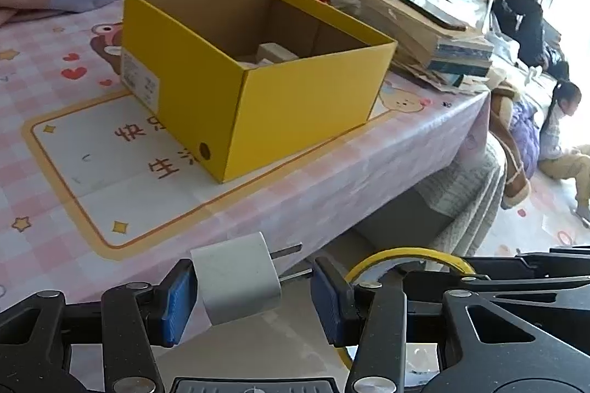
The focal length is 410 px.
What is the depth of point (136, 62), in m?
0.43
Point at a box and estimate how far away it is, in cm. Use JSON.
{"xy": [237, 119], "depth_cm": 33.2}
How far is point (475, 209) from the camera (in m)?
0.93
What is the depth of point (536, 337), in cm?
6.5
